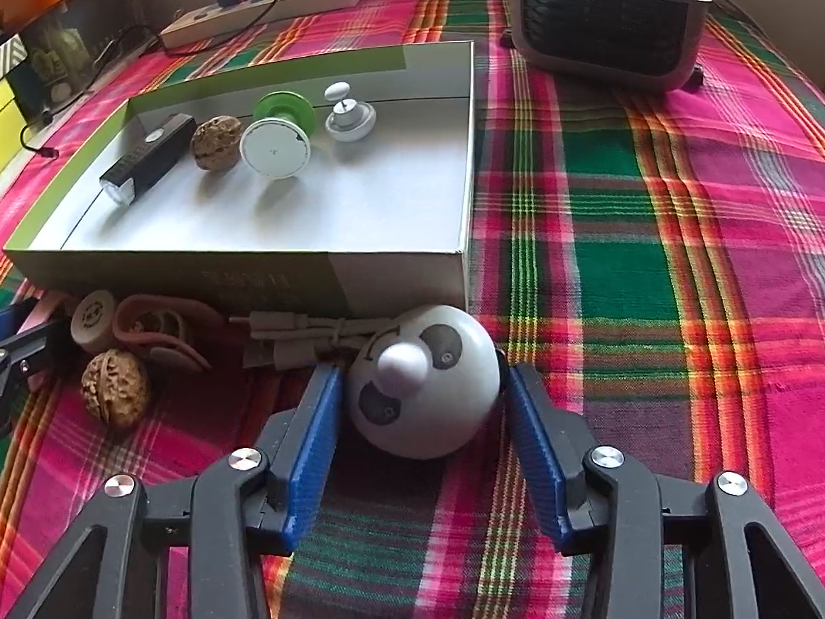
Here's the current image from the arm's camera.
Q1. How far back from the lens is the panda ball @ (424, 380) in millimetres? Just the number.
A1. 107

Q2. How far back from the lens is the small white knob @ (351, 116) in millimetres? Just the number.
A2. 200

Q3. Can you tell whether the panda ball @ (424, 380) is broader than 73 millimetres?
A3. no

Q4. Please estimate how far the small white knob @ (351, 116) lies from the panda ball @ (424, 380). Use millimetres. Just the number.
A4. 141

